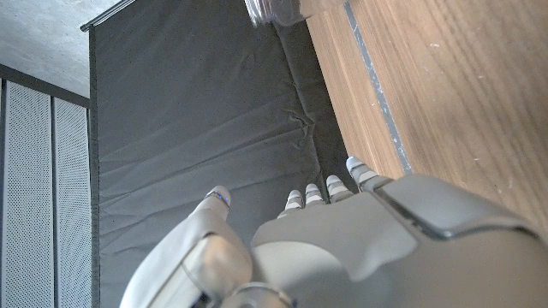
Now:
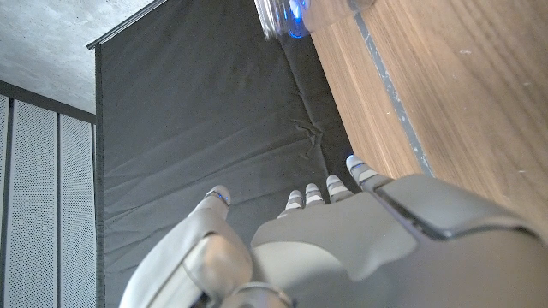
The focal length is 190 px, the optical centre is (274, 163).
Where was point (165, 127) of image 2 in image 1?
[160, 114]
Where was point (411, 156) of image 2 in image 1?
[391, 147]
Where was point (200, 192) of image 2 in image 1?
[194, 179]
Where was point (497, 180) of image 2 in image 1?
[457, 167]
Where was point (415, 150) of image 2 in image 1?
[395, 140]
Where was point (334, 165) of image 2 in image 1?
[325, 155]
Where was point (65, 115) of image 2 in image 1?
[60, 98]
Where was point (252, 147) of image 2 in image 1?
[245, 136]
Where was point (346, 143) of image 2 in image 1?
[337, 134]
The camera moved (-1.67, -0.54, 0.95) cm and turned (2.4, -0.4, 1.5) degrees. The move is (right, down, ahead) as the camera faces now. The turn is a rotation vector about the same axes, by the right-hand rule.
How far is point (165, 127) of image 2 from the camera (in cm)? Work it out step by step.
In image 1: (160, 114)
Lens distortion: small
With the camera's turn undone = (160, 114) rotated by (-2.4, 0.4, -1.5) degrees = (162, 126)
Parallax in x = 162 − 165 = -3 px, too small to triangulate
Depth by eye ≈ 60.5 cm
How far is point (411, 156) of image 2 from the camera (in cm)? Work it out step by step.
In image 1: (391, 147)
Lens distortion: small
With the camera's turn undone = (391, 147) rotated by (-2.4, 0.4, -1.5) degrees = (392, 152)
Parallax in x = 392 − 411 = -19 px
Pixels from centre = 392 − 274 = 118 px
Depth = (focal length × move right − pixels from centre × move ahead) ÷ parallax = (190 × (-1.67) − 118 × 0.95) ÷ (-19) = (-317.3 − 112.1) ÷ (-19) = -429.4 ÷ (-19) = 22.6 cm
